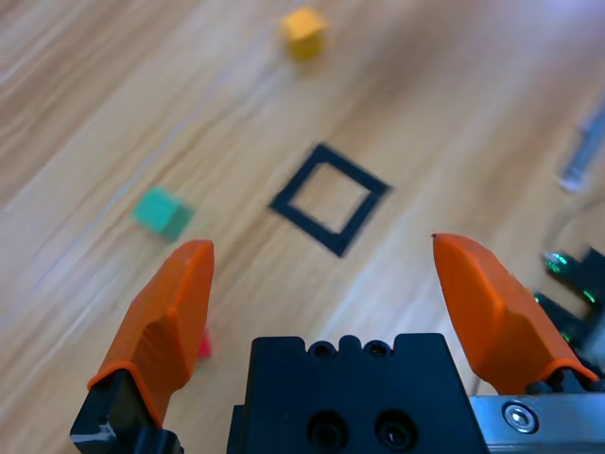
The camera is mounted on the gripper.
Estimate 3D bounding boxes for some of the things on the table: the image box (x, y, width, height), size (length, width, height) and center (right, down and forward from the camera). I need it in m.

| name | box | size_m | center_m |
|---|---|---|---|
| green cube | [132, 187, 61, 55] | [0.045, 0.042, 0.041] | [-0.148, -0.011, 0.404] |
| yellow cube | [282, 8, 45, 53] | [0.049, 0.045, 0.041] | [0.002, -0.234, 0.461] |

